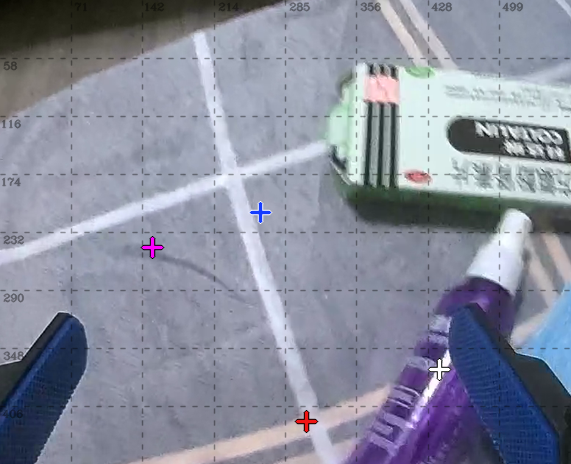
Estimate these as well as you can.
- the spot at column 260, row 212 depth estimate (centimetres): 20.6
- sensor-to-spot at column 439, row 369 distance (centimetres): 14.5
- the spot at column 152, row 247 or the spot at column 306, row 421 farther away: spot at column 152, row 247
